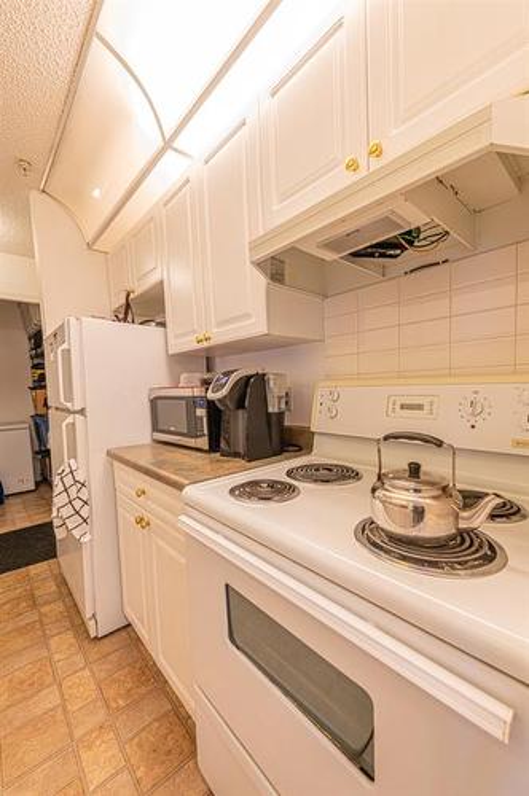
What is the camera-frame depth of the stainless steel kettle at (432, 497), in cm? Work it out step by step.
Opposite edges: (371, 499), (504, 499)
Real span across the view ≈ 21.0 cm
Span in the image = 504 - 371 = 133 px
Focal length ≈ 340 px
Depth = focal length * real span / span in the image = 340 * 21.0 / 133 = 53.7 cm
